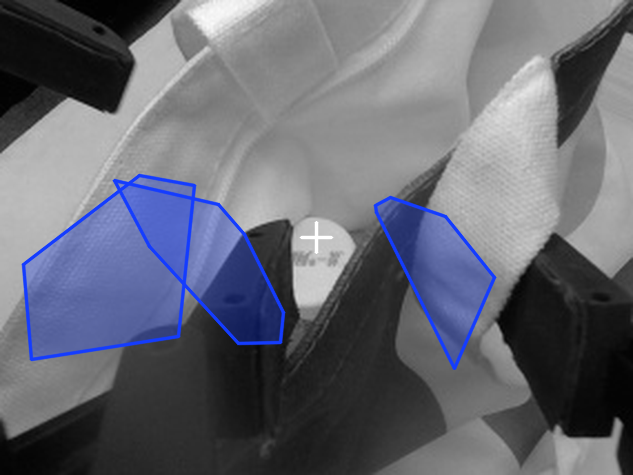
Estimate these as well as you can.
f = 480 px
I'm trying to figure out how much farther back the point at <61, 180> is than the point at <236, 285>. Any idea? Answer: Approx. 13.0 in
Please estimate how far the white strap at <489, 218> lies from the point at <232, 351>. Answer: Approx. 2.0 in
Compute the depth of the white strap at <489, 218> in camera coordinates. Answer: Approx. 3.3 in
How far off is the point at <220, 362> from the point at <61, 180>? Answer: Approx. 15.4 in
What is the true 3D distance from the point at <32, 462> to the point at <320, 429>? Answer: Approx. 2.8 in
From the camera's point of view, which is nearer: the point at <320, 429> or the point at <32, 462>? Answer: The point at <32, 462>
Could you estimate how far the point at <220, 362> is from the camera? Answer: Approx. 2.9 in
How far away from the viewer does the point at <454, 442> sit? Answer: Approx. 9.9 in
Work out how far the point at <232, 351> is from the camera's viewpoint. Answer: Approx. 2.9 in
